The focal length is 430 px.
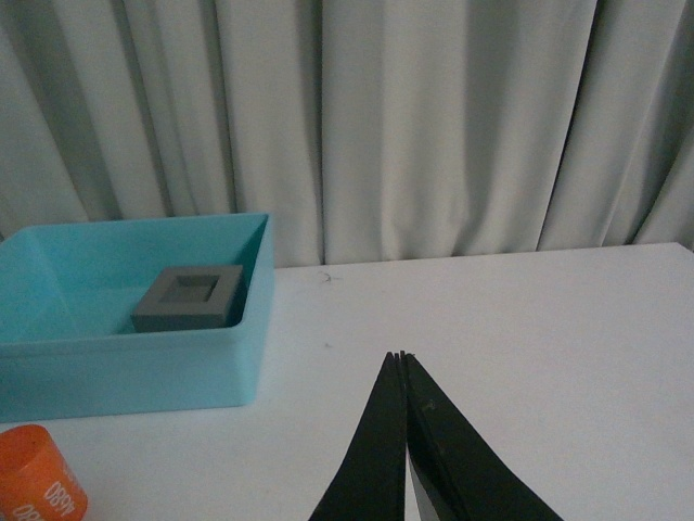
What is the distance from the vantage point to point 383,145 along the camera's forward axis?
1.726 feet

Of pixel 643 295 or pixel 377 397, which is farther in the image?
pixel 643 295

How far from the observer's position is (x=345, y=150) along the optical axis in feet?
1.74

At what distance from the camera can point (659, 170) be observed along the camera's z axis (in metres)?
0.60

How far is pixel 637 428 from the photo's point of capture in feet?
1.26

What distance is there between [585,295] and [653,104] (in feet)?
0.85

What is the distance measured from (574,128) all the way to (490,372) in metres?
0.33

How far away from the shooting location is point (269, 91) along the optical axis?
49.7 cm

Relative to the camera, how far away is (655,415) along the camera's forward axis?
39.7cm

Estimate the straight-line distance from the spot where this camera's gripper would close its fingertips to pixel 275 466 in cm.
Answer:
31.2

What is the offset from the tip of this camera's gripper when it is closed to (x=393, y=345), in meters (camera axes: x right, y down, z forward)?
(0.044, 0.068, 0.388)

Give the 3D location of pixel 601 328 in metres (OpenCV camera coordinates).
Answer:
(0.296, 0.073, 0.500)

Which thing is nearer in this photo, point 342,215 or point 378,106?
point 378,106

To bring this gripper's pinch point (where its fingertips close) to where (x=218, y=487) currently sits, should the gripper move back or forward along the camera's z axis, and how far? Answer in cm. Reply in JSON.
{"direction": "forward", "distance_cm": 25.1}

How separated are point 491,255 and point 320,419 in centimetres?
37.8

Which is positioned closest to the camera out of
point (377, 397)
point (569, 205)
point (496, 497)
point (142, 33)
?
point (496, 497)

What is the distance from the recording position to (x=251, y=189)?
0.56 m

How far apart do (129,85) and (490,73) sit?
1.380 feet

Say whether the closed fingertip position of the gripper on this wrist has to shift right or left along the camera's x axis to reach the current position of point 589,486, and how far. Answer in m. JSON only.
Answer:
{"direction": "right", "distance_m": 0.185}

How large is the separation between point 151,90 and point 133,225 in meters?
0.17

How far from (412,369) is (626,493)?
357 mm

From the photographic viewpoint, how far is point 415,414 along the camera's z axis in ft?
0.25

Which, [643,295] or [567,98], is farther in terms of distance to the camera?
[643,295]

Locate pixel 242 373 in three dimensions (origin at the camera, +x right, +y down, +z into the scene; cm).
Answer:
(-9.6, 9.9, 39.3)

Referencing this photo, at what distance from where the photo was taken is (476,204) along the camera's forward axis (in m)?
0.61

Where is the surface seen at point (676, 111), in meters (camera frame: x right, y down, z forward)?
(0.429, -0.202, 0.559)

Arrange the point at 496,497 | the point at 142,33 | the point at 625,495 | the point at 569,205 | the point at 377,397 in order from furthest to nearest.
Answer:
the point at 569,205 > the point at 142,33 > the point at 625,495 > the point at 377,397 > the point at 496,497
